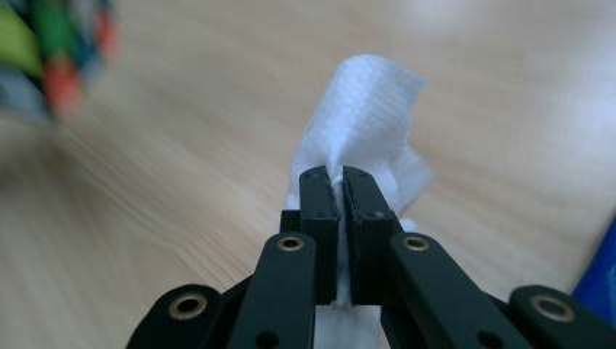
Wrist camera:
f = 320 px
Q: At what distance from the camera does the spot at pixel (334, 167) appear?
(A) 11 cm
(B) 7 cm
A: A
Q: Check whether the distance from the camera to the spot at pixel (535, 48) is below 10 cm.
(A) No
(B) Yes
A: A
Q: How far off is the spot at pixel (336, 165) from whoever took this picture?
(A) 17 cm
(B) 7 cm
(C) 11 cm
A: C
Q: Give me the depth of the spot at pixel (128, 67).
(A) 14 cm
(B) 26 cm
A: B
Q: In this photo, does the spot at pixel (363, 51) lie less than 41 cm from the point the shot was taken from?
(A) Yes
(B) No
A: A
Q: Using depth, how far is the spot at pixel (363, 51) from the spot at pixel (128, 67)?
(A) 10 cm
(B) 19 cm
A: B
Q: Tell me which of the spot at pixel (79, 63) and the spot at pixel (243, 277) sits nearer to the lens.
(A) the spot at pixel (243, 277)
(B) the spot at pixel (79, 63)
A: B
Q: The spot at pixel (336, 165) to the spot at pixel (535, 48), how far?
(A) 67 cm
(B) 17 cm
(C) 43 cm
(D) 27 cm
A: B
